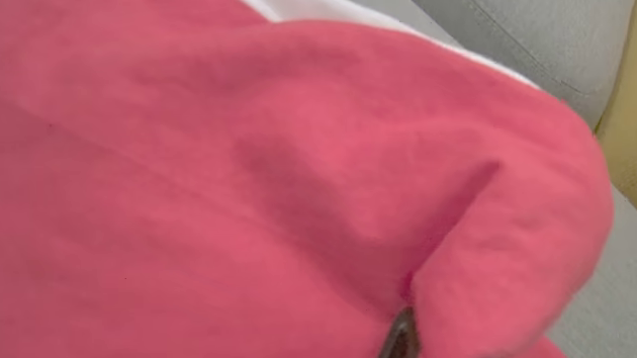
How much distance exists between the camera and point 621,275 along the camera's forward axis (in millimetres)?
311

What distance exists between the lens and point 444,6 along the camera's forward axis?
458 mm

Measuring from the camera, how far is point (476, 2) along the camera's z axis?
1.503ft

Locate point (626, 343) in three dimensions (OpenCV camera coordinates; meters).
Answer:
(0.193, 0.101, 0.273)

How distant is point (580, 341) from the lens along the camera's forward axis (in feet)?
0.814

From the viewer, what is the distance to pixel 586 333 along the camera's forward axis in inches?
10.04

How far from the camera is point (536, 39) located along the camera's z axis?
1.543 feet

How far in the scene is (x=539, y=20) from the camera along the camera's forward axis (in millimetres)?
484

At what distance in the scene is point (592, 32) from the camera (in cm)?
53.0

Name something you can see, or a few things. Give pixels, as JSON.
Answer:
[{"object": "garment", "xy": [139, 231]}]
